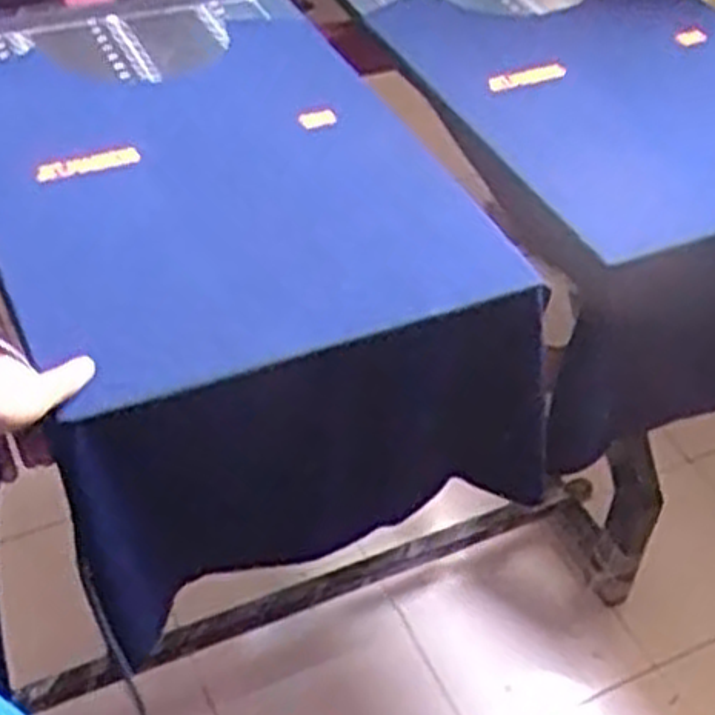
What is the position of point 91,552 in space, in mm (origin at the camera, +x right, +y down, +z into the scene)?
(-204, 150, 849)

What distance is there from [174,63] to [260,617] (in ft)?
2.73

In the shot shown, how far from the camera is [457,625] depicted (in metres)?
1.73

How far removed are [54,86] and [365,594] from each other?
37.11 inches

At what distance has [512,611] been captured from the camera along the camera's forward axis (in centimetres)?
175.8

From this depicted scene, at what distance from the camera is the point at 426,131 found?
1.16 metres

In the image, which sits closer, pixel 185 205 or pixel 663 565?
pixel 185 205

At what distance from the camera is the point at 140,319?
879 millimetres

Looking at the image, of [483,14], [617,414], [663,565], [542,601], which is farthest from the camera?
[663,565]

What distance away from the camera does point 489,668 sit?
1676mm

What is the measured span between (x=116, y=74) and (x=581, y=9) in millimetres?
597

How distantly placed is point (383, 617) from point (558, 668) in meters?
0.29

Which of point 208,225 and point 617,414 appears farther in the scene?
point 617,414

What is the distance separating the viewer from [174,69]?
1193mm

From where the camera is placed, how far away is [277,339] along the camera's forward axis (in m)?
0.87

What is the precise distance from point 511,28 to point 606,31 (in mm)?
122

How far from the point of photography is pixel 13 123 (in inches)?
43.34

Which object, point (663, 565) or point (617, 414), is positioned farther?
point (663, 565)

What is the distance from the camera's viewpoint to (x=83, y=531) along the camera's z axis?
83.8cm

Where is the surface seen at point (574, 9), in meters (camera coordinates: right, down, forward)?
(0.276, -0.443, 1.373)

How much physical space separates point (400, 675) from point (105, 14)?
3.493 ft

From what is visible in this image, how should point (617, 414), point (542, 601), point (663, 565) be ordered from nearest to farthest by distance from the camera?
1. point (617, 414)
2. point (542, 601)
3. point (663, 565)

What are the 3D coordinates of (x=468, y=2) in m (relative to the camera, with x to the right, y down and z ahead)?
(0.142, -0.457, 1.391)
